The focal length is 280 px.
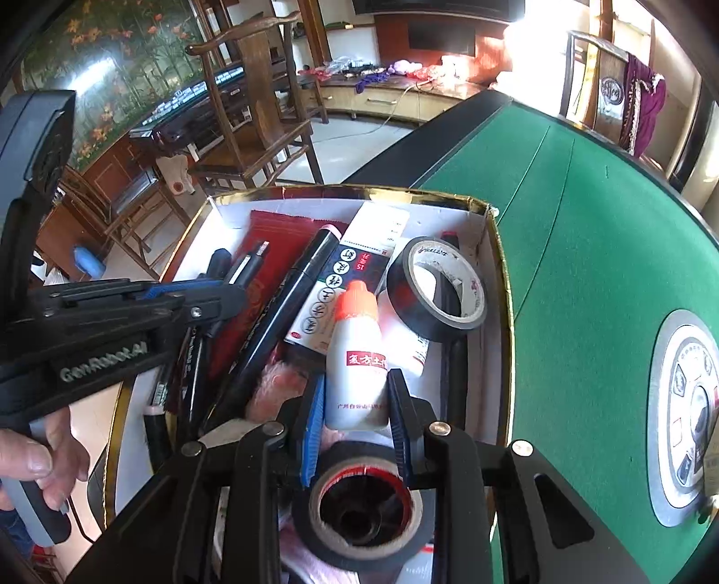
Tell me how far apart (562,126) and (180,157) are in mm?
2156

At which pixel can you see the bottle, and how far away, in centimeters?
(357, 360), 11.3 centimeters

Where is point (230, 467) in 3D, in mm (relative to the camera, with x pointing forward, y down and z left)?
(64, 47, 37)

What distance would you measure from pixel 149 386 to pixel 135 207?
4.834 ft

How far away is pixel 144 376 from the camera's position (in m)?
0.149

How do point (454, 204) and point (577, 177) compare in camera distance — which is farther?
point (577, 177)

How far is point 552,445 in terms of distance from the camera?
0.127 meters

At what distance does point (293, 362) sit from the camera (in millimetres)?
140

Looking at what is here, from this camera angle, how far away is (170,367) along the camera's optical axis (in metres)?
0.149

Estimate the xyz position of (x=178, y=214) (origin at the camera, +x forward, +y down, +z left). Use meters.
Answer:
(1.316, -0.531, 1.048)

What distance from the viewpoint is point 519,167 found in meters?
0.255

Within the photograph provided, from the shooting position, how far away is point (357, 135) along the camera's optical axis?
1.731m

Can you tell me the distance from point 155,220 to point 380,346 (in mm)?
2191

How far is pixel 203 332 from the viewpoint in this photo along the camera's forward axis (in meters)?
0.142

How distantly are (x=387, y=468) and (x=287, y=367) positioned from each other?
7.1 cm

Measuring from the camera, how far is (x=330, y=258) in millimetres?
161

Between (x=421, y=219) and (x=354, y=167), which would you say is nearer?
(x=421, y=219)

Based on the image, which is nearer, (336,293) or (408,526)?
(408,526)
